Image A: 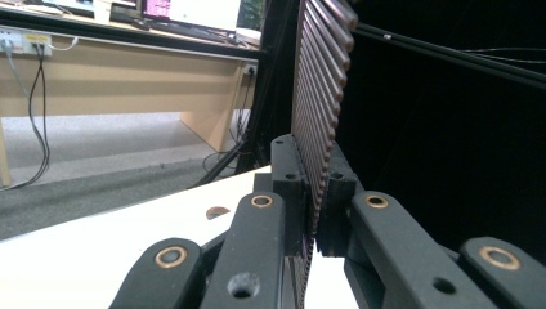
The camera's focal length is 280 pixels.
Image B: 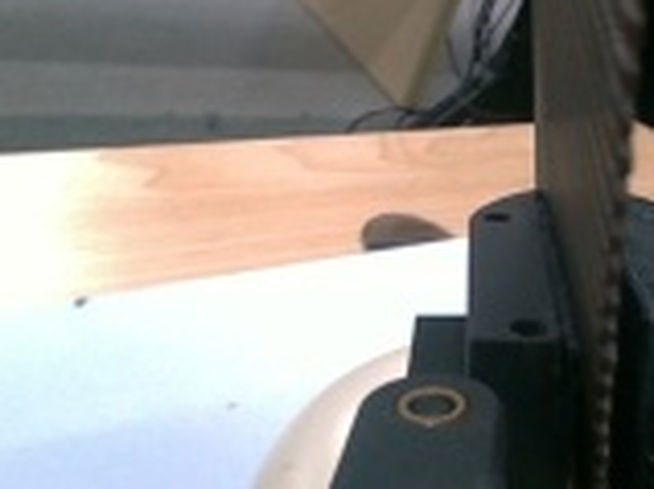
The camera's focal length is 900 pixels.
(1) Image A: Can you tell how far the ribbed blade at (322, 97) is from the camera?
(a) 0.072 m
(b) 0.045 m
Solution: a
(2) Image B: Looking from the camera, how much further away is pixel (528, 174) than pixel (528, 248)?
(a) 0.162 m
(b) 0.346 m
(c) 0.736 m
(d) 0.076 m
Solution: b
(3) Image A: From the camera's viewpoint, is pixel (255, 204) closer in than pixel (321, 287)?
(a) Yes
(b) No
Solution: a
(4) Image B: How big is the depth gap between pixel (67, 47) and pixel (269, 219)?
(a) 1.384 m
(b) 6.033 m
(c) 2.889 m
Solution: a
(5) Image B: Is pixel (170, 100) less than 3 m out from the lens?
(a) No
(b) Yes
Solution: b
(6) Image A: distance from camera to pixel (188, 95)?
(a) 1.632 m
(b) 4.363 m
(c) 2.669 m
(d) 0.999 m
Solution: a
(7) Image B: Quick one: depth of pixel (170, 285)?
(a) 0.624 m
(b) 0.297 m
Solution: b
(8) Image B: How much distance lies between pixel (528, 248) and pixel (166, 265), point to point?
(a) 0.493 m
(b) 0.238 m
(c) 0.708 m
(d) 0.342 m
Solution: b
